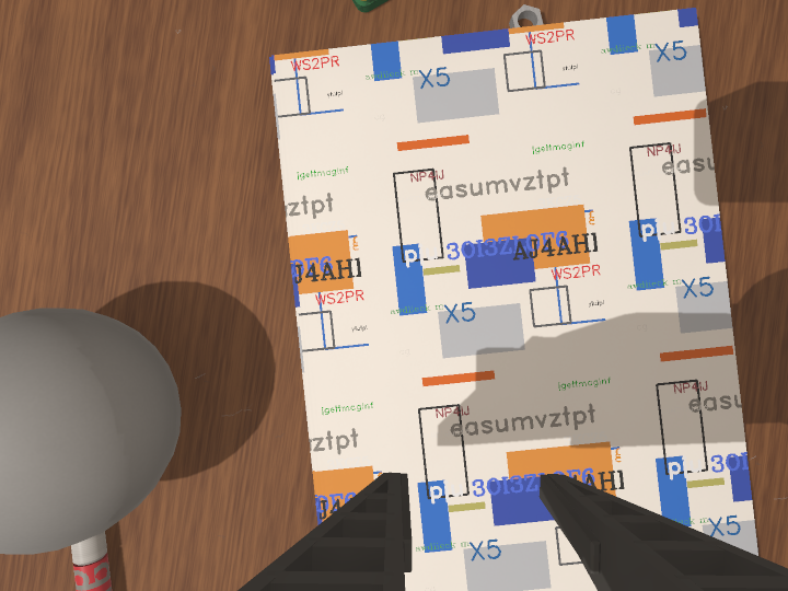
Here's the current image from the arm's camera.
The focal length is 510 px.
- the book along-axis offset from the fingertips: 1.2 inches
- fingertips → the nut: 6.1 inches
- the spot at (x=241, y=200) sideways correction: left by 3.0 inches
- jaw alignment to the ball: left by 3.8 inches; up by 0.8 inches
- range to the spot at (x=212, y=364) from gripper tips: 3.9 inches
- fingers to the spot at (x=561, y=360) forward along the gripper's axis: 1.1 inches
